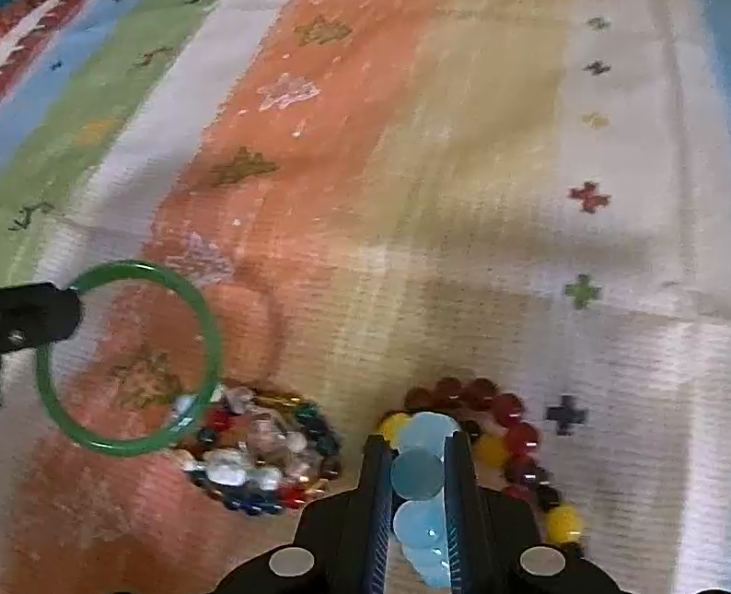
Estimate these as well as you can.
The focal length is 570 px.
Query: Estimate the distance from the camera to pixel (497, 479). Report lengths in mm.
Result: 204mm.
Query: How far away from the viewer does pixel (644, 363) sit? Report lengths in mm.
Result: About 213mm from the camera.
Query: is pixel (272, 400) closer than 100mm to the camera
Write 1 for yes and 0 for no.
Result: 0
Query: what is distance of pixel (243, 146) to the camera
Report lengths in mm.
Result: Pixel (243, 146) sits about 324mm away.
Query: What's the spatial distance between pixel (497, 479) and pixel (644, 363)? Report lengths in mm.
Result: Estimated: 79mm.
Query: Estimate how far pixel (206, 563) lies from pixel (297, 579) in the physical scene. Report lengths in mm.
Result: I get 164mm.
